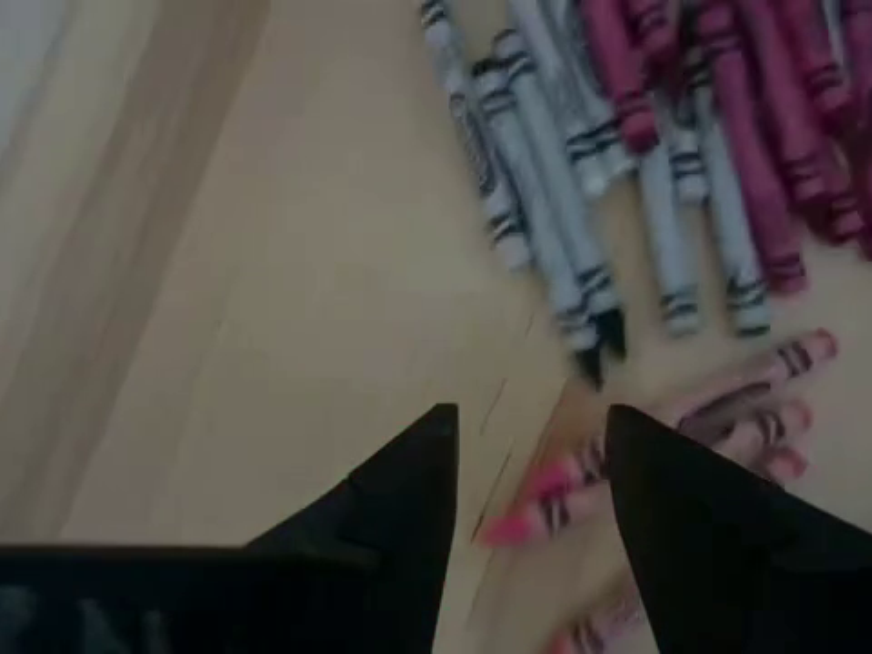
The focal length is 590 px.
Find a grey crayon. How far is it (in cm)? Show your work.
Position in the image: (498, 102)
Opposite edges: (482, 60), (597, 388)
Span in the image = √((597 - 482)² + (388 - 60)²) = 348 px
Physical span ≈ 9.2 cm
Depth = focal length × physical span / span in the image = 590 × 9.2 / 348 = 15.6 cm
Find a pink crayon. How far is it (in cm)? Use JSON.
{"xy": [611, 46], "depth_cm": 15.1}
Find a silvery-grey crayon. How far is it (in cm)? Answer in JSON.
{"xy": [505, 220], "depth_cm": 15.3}
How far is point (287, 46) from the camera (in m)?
0.159
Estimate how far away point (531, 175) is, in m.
0.154
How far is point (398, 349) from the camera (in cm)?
15.6
